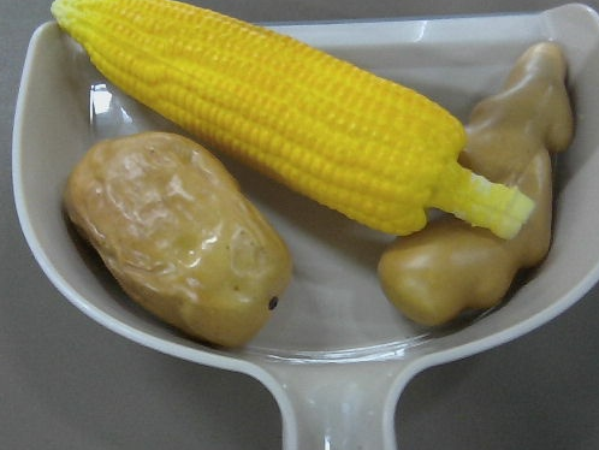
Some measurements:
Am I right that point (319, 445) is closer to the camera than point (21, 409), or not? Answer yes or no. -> Yes.
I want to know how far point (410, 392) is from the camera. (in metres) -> 0.213
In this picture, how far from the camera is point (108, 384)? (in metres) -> 0.215
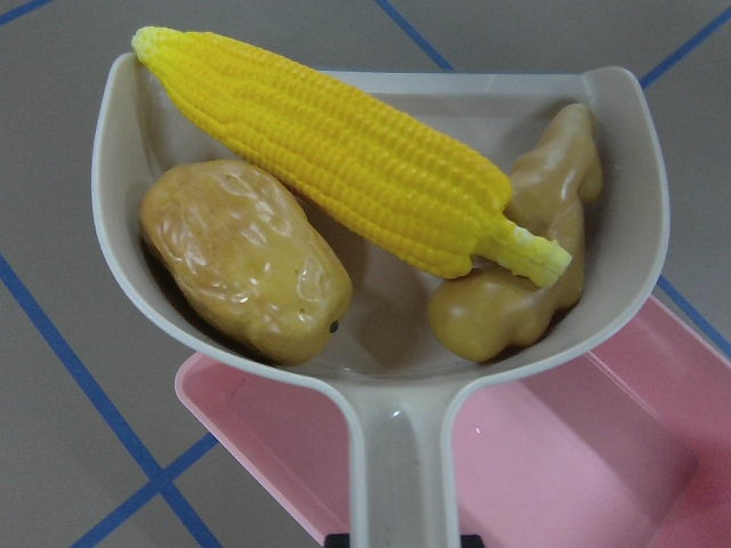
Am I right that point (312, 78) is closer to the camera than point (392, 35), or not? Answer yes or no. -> Yes.
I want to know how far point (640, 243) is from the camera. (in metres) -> 0.201
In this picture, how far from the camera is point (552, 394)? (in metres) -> 0.384
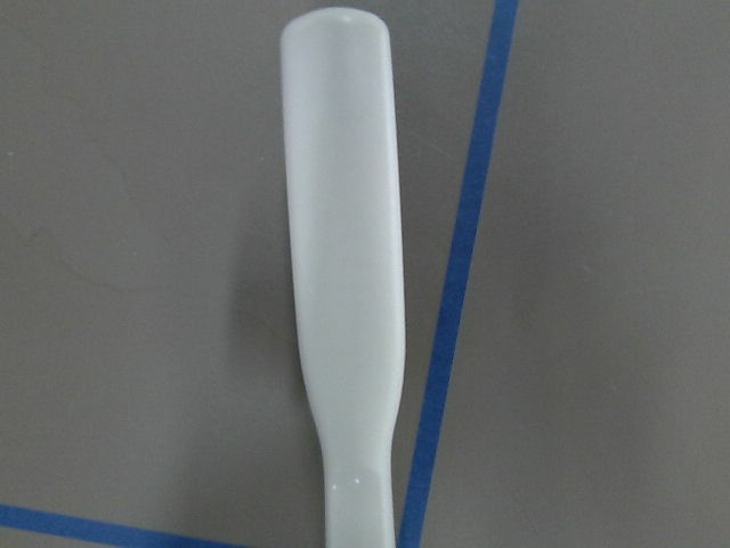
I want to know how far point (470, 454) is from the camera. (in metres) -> 0.240
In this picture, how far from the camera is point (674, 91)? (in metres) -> 0.234
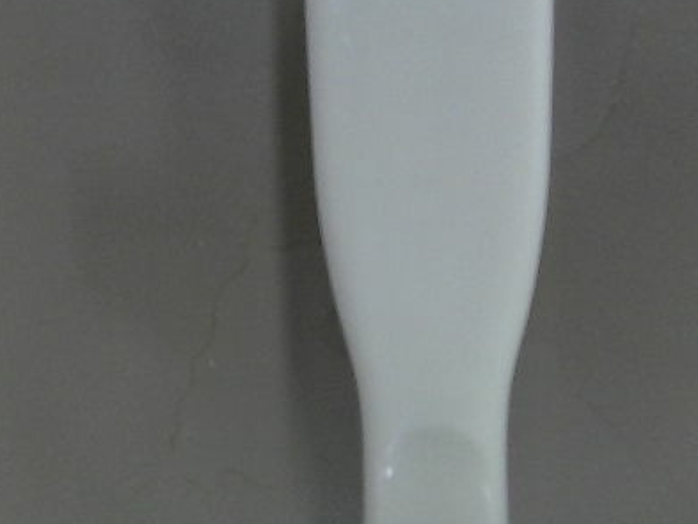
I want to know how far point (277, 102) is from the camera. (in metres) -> 0.223
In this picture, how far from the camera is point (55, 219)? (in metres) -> 0.228
